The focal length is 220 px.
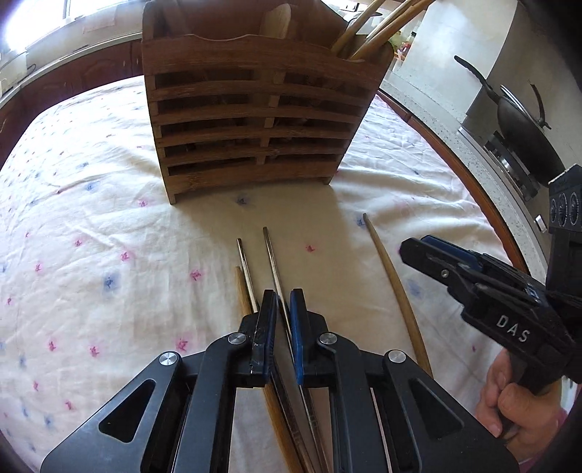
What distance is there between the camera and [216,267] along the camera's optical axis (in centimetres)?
13.2

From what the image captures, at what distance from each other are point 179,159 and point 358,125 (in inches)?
5.07

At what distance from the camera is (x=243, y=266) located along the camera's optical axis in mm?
135

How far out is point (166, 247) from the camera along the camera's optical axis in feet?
0.428

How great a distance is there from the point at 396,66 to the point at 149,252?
1034 millimetres

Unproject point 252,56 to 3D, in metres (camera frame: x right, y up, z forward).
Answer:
(-0.014, 0.090, 0.084)

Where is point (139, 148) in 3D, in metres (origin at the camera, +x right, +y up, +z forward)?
(-0.136, 0.087, 0.173)

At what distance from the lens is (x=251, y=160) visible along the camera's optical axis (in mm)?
151

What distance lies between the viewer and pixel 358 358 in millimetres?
68

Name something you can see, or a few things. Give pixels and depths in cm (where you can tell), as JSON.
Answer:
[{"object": "separate wooden chopstick", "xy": [391, 277], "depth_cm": 15.5}, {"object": "slatted wooden utensil holder", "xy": [251, 120], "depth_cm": 12.1}, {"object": "metal chopstick", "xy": [271, 255], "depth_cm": 14.3}, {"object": "black wok", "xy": [524, 127]}, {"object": "counter", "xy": [473, 146]}]

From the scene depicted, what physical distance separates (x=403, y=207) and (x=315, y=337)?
0.180 m

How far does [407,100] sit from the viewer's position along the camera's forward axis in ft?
1.229

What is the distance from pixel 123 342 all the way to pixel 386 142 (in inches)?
14.51

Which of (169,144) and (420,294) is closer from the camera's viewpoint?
(169,144)

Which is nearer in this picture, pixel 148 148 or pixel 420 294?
pixel 420 294

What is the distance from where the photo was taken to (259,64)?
8.9 cm

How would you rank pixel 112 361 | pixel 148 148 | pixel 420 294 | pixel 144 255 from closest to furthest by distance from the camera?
pixel 112 361
pixel 144 255
pixel 420 294
pixel 148 148

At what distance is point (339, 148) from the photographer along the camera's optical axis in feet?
0.537
